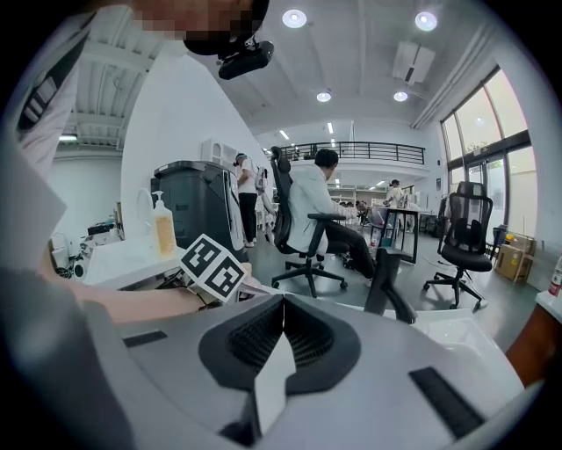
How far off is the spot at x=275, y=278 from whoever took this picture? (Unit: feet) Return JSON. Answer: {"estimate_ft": 3.7}
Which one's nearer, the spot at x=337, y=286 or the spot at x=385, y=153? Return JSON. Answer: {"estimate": "spot at x=337, y=286"}
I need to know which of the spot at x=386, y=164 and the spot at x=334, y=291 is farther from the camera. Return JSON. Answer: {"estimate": "spot at x=386, y=164"}
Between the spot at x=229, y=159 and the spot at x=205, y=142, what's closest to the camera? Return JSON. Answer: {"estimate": "spot at x=205, y=142"}
